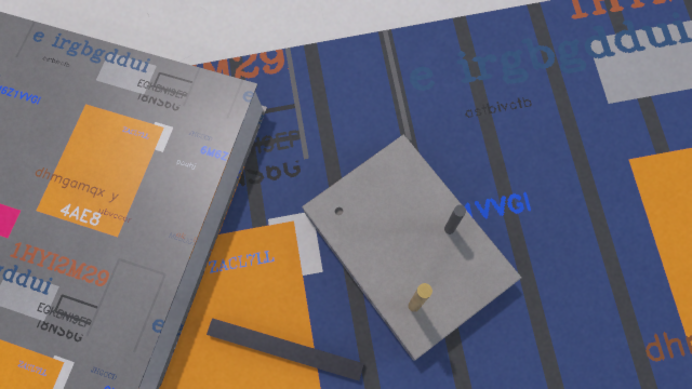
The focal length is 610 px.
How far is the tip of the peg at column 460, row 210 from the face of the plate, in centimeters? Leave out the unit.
3.7
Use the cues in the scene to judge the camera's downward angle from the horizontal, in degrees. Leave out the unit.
74
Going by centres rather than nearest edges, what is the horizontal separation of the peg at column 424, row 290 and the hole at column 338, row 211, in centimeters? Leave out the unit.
5.8
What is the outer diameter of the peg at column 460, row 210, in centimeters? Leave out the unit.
0.5
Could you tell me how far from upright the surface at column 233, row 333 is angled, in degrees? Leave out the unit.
90
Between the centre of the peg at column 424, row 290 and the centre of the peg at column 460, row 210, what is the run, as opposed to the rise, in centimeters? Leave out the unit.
4.1
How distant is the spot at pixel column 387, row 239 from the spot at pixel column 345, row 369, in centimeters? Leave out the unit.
6.5
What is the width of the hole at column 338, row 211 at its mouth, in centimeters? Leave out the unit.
0.4
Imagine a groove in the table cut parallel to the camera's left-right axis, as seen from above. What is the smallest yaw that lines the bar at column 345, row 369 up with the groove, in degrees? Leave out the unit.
16
